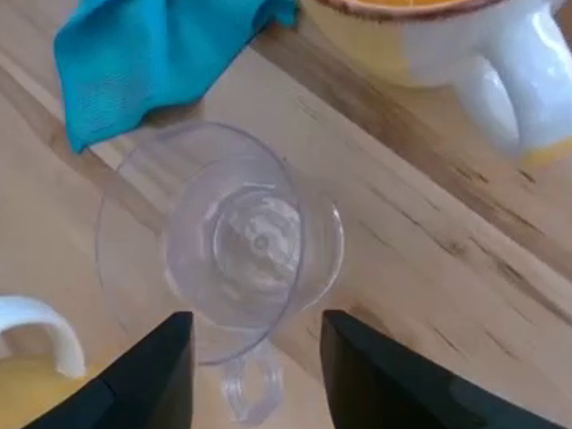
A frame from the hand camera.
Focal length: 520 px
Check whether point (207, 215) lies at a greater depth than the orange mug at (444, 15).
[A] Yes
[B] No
[A] Yes
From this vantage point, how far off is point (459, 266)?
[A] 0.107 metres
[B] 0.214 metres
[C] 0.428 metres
[B] 0.214 metres
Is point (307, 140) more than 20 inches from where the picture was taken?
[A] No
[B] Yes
[A] No
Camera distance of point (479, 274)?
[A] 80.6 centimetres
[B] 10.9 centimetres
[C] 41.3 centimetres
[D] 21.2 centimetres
[D] 21.2 centimetres
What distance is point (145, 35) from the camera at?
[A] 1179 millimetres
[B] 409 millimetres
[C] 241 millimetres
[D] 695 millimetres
[C] 241 millimetres
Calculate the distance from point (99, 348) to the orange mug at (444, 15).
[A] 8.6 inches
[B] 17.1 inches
[A] 8.6 inches
